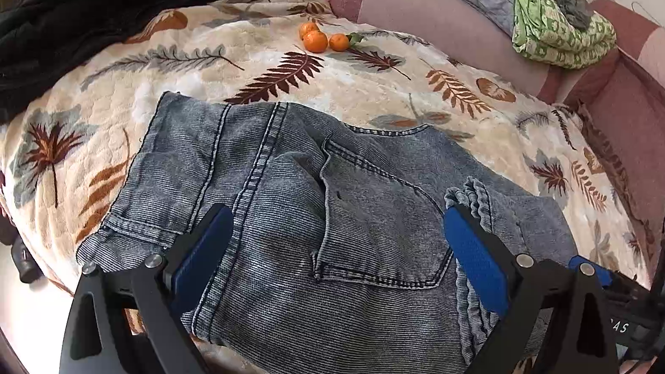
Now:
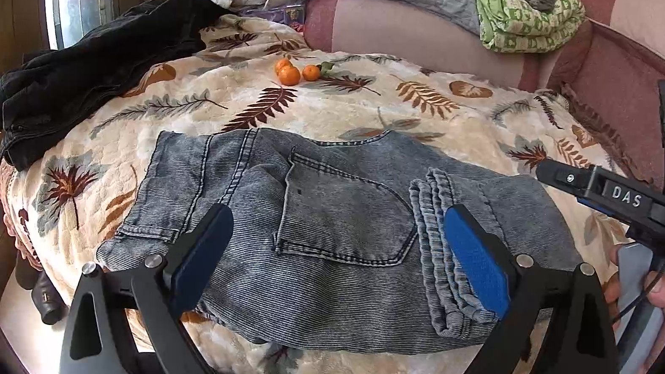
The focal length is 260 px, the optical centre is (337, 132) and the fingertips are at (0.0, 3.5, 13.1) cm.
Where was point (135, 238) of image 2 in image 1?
[124, 237]
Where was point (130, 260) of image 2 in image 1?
[120, 267]
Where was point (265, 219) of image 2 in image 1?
[302, 235]
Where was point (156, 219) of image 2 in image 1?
[151, 213]
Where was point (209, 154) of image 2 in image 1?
[225, 130]
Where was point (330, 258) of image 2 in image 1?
[373, 283]
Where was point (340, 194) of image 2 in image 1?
[381, 199]
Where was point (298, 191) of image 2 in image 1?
[337, 194]
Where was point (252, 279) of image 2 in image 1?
[282, 310]
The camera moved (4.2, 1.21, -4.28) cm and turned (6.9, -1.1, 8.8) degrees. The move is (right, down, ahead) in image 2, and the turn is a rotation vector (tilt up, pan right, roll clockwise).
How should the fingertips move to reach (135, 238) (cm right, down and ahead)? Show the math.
In image 1: (124, 237)
Lens distortion: too large to triangulate
Estimated depth ≈ 14.1 cm
Right of the camera ≈ -15.4 cm
Down from the camera ≈ 8.1 cm
From the fingertips = (right, down, depth) - fingertips = (-15.4, 8.1, 14.1) - (0.0, 3.5, 13.1) = (-15.4, 4.6, 1.0) cm
Is that point where the fingertips would close? no
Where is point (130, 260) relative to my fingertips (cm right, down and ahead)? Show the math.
In image 1: (120, 267)
Lens distortion: too large to triangulate
Estimated depth ≈ 12.3 cm
Right of the camera ≈ -14.6 cm
Down from the camera ≈ 9.1 cm
From the fingertips = (right, down, depth) - fingertips = (-14.6, 9.1, 12.3) - (0.0, 3.5, 13.1) = (-14.6, 5.6, -0.8) cm
Is that point where the fingertips would close? no
